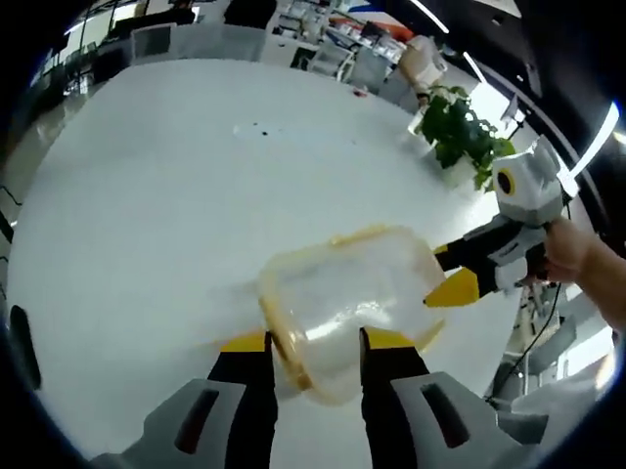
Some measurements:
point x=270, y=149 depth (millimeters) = 297
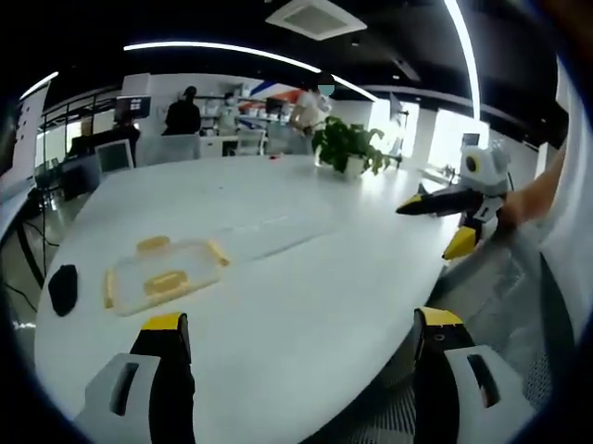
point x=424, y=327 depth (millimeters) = 75
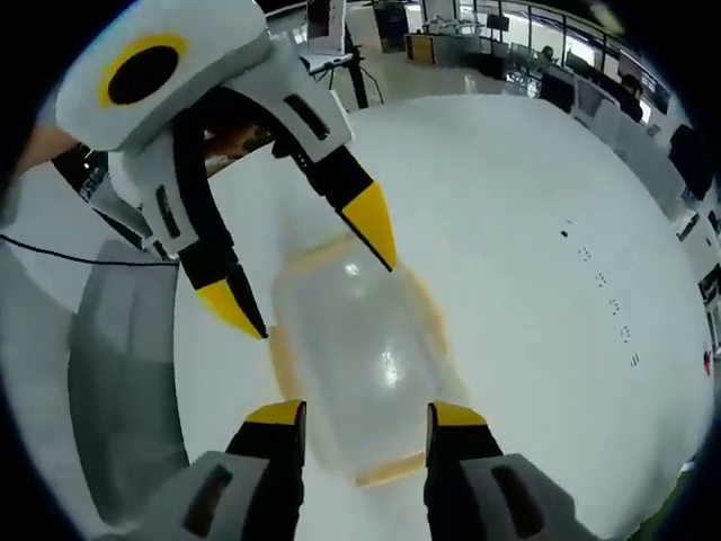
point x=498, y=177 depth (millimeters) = 295
